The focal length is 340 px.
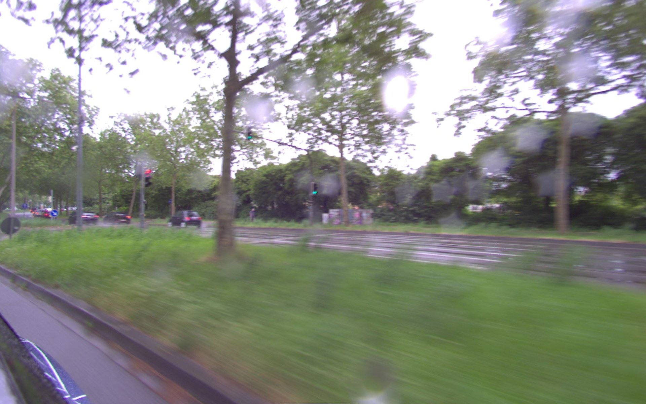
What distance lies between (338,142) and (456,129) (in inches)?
337

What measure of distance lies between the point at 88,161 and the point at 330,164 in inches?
1424

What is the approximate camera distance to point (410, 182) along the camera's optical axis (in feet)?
86.8

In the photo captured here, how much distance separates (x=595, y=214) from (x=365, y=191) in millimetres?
15965

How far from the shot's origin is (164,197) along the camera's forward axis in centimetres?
4881

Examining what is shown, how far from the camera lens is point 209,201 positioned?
46.2 m

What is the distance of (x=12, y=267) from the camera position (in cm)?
759

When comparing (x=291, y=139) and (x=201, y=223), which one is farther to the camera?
(x=201, y=223)

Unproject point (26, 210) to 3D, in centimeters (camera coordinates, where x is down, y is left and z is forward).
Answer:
(110, 3481, 4007)

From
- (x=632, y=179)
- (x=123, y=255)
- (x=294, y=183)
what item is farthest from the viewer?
(x=294, y=183)

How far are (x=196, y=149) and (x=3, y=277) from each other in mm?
26997

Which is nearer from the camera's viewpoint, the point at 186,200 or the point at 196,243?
the point at 196,243

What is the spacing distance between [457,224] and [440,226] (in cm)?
117

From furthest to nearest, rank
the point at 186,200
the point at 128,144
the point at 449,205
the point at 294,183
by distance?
the point at 186,200 → the point at 128,144 → the point at 294,183 → the point at 449,205

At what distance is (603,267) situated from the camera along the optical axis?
508 centimetres

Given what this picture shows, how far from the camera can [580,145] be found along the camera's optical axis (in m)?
18.9

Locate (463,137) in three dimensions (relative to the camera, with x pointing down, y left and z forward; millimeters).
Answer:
(-3420, -8032, 18571)

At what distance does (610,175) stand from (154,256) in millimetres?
22208

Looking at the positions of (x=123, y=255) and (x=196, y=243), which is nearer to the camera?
(x=123, y=255)

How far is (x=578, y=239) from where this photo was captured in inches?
575

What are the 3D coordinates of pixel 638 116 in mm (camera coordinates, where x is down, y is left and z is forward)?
(-4116, -16132, 16882)

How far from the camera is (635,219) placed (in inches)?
780

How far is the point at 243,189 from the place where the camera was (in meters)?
39.3
